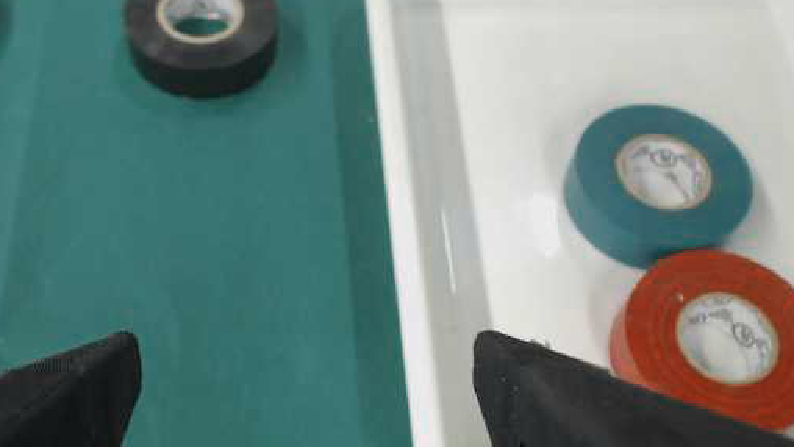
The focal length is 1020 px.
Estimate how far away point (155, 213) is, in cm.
39.7
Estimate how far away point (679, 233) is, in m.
0.385
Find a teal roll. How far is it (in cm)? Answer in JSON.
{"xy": [599, 200], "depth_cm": 39.2}
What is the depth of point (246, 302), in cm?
37.9
